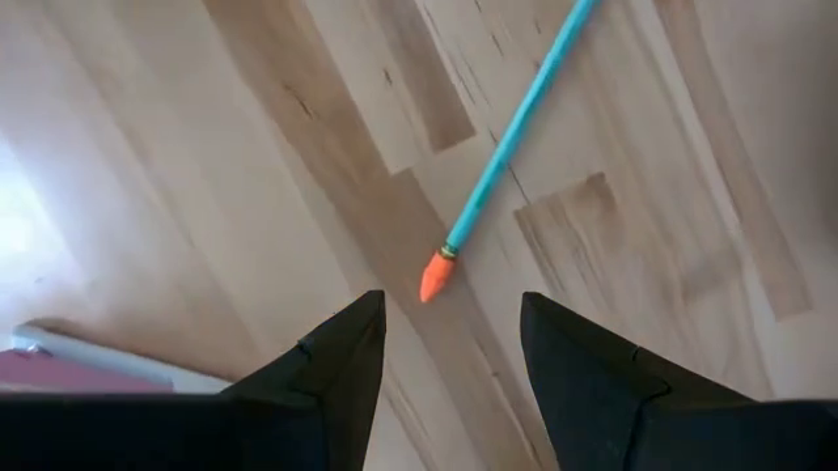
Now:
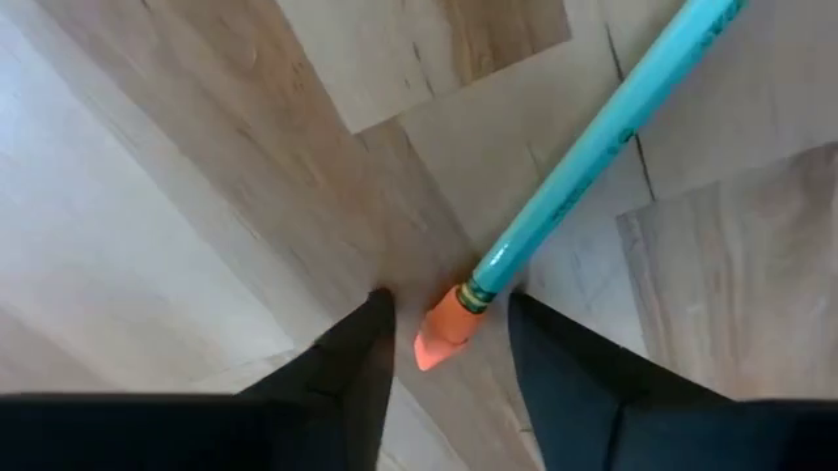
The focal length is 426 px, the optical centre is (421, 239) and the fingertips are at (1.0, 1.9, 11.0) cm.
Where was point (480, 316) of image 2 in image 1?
[451, 263]
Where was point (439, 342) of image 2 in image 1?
[434, 282]
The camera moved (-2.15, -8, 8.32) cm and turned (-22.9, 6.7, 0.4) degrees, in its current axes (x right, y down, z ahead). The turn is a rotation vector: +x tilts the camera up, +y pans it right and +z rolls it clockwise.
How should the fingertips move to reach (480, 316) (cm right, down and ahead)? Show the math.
Match in image 1: (451, 263)
Lens distortion: small
With the camera's turn undone = (451, 263) rotated by (22.9, -6.7, -0.4) degrees = (400, 87)
Parallax in y = 87 - 316 = -229 px
Pixels from centre = 87 - 239 = -152 px
Depth = (focal length * move down - pixels from centre * move ahead) / parallax = (426 * (-8) - (-152) * 8.32) / (-229) = (-3408 - (-1264.64)) / (-229) = -2143.36 / (-229) = 9.4 cm
Right of the camera = (x - centre x) * depth / focal length = (480 - 421) * 9.4 / 426 = 1.3 cm
Down from the camera = (y - centre y) * depth / focal length = (316 - 239) * 9.4 / 426 = 1.7 cm
Offset = (right, down, depth) - fingertips = (1.3, 1.7, 9.4) - (1.0, 1.9, 11.0) = (0.3, -0.2, -1.6) cm
Is that point where the fingertips would close? yes
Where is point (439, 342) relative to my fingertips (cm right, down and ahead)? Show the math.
Match in image 1: (434, 282)
Lens distortion: small
With the camera's turn undone = (434, 282) rotated by (22.9, -6.7, -0.4) degrees = (383, 107)
Parallax in y = 107 - 342 = -235 px
Pixels from centre = 107 - 239 = -132 px
Depth = (focal length * move down - pixels from centre * move ahead) / parallax = (426 * (-8) - (-132) * 8.32) / (-235) = (-3408 - (-1098.24)) / (-235) = -2309.76 / (-235) = 9.8 cm
Right of the camera = (x - centre x) * depth / focal length = (439 - 421) * 9.8 / 426 = 0.4 cm
Down from the camera = (y - centre y) * depth / focal length = (342 - 239) * 9.8 / 426 = 2.4 cm
Offset = (right, down, depth) - fingertips = (0.4, 2.4, 9.8) - (1.0, 1.9, 11.0) = (-0.6, 0.5, -1.2) cm
Is that point where the fingertips would close? yes
